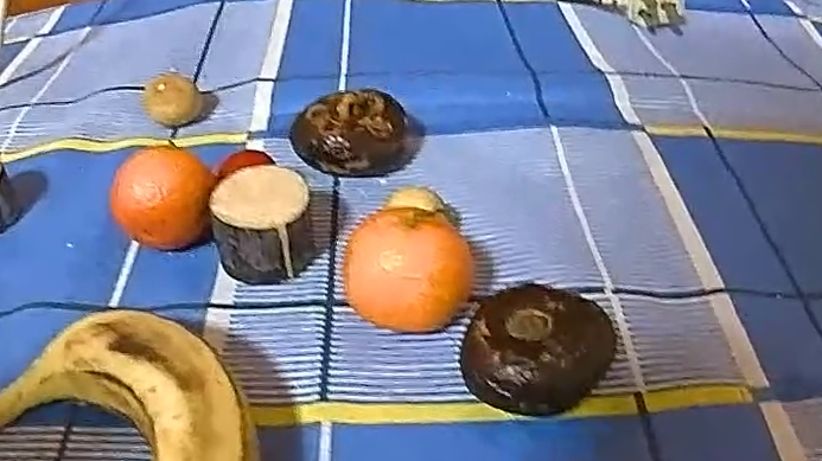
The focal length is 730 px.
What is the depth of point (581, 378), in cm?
19.3
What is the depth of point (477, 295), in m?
0.24
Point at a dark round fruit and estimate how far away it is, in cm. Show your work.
Location: (540, 345)
Edges: (466, 330), (604, 372)
Span in pixels = √((604 − 466)² + (372 − 330)²) = 144 px
True span ≈ 4.0 cm
Distance = focal length × true span / span in pixels = 730 × 4.0 / 144 = 20.3 cm
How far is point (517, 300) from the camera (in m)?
0.21
